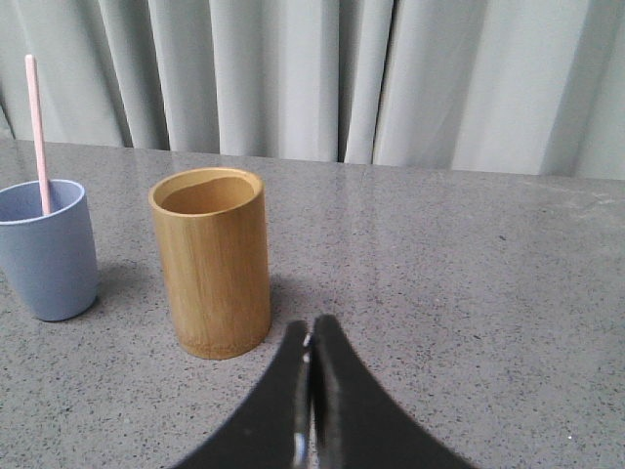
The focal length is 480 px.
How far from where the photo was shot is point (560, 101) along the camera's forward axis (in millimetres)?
631

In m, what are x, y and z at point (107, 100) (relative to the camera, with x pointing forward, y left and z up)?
(0.761, 0.316, 0.193)

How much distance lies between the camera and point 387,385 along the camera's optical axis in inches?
13.85

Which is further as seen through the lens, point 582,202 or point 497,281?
point 582,202

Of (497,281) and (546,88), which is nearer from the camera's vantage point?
(497,281)

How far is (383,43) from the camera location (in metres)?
0.639

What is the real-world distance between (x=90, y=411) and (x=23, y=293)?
0.125 m

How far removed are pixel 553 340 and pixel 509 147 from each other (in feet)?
1.211

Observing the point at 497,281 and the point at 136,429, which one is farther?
the point at 497,281

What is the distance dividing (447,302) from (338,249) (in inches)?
5.11

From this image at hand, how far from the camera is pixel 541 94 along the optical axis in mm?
636

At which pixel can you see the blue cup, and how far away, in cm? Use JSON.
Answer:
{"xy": [48, 249], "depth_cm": 37.1}

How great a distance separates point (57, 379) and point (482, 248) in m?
0.412

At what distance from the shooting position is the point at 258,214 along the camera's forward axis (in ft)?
1.114

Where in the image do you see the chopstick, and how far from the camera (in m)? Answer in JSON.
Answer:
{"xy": [38, 133], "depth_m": 0.405}

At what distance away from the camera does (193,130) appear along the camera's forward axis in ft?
2.541

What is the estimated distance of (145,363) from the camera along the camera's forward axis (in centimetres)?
37.0

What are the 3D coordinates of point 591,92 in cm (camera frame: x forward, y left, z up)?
(64.4, -37.4, 17.4)

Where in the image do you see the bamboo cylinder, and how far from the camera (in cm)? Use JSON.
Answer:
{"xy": [212, 259], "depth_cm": 32.5}

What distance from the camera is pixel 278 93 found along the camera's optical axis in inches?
28.40
